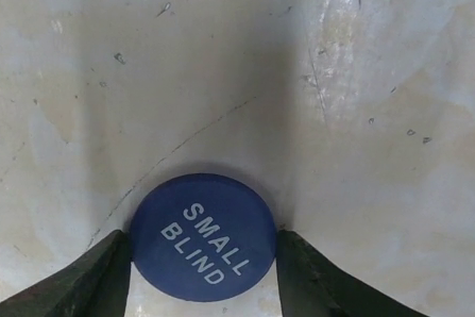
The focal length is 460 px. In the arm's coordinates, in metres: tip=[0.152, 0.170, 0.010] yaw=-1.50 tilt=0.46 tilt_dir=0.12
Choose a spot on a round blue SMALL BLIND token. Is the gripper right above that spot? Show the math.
Round blue SMALL BLIND token: at (203, 233)
Where the gripper would land: (205, 238)
Error right in the image ≈ -0.001 m
Error up in the image ≈ 0.005 m
Image right, in the arm's axes = (cos(yaw), sin(yaw)) = (cos(-1.50), sin(-1.50)) = (0.071, -0.997)
Image up, in the arm's axes = (-sin(yaw), cos(yaw)) = (0.997, 0.071)
Move = error right × image right + error up × image up = -0.001 × (0.071, -0.997) + 0.005 × (0.997, 0.071) = (0.005, 0.001) m
Goal = tip + move = (0.152, 0.170) + (0.005, 0.001) = (0.157, 0.171) m
Distance to move = √(0.005² + 0.001²) = 0.005 m
Lined up (within 0.02 m)? 0.005 < 0.02, so yes
